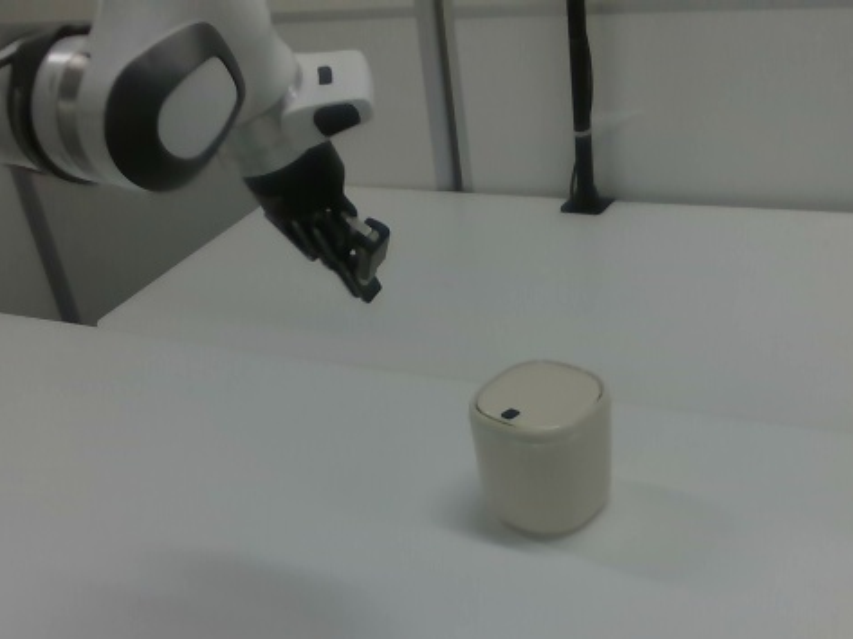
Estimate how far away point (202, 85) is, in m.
0.699
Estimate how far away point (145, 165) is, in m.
0.697
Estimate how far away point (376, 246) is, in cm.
87.5
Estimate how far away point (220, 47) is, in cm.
71.2
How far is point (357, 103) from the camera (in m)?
0.787
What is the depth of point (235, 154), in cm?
79.9
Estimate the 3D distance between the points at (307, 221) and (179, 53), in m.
0.225
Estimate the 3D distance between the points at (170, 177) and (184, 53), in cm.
7.8
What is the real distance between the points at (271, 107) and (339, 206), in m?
0.111
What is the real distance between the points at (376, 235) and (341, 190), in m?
0.044
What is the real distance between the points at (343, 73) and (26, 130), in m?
0.226
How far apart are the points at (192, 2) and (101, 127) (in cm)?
10.1
